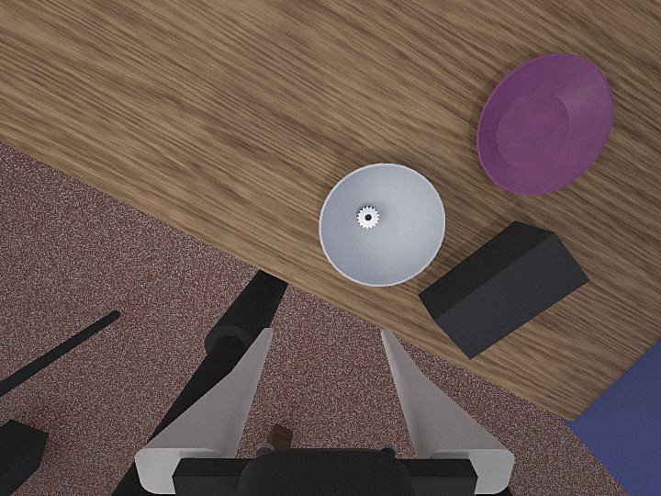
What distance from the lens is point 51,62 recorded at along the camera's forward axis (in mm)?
355

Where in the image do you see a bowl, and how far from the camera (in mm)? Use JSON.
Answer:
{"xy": [395, 230], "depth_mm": 399}

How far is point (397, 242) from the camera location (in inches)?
15.86

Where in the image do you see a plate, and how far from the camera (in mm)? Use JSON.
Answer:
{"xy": [544, 124], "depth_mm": 353}

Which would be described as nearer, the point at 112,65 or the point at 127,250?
the point at 112,65

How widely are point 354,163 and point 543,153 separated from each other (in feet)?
0.835

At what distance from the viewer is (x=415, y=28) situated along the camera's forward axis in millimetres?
331

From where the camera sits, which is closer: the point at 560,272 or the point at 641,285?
the point at 560,272

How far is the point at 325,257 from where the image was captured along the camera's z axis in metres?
0.419

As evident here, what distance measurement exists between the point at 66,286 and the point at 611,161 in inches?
84.40

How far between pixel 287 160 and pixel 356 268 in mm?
184

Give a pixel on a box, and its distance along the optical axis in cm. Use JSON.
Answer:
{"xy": [502, 287], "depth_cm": 34.1}

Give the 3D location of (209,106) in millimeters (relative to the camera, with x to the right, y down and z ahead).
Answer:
(-164, -193, 364)

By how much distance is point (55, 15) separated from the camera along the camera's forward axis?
13.37 inches

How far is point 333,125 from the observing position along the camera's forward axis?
36.5 cm

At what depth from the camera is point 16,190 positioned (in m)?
1.313

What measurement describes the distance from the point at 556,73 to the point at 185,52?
466mm

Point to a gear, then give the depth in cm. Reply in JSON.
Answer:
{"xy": [369, 220], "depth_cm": 38.2}

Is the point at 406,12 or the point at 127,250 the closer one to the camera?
the point at 406,12

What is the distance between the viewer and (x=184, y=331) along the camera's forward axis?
1.510 metres

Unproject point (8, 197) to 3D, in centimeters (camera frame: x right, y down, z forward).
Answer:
(-159.2, -25.2, 132.4)
